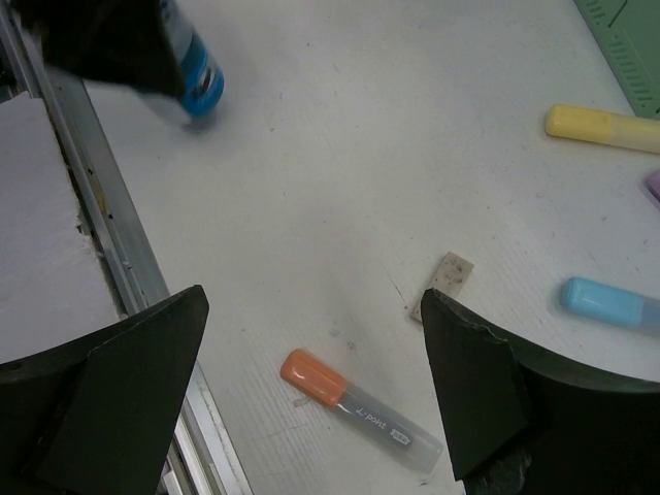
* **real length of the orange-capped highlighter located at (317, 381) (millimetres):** 119
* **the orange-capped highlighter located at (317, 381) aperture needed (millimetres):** 21
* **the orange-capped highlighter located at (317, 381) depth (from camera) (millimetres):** 271
